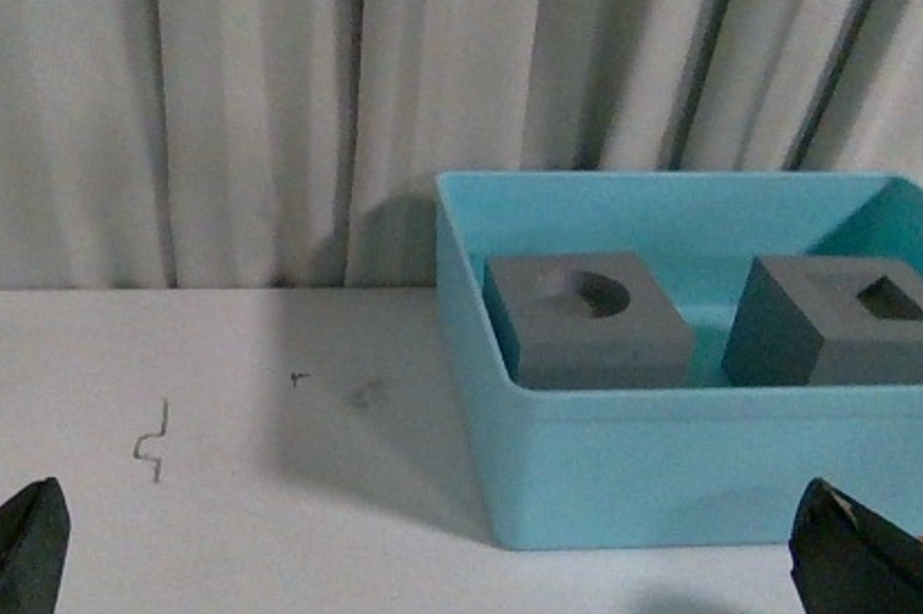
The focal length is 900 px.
if the hand moves 8 inches straight ahead, does it still fall short of the cube at (821,321) Answer: yes
side-to-side offset of the blue box at (543,467) from fingertips Answer: right 3.4 inches
In the left-right direction, how far is the cube at (821,321) from the fingers? Answer: right 9.6 inches
remaining fingertip advance to the blue box at (543,467)? Answer: approx. 9.2 inches
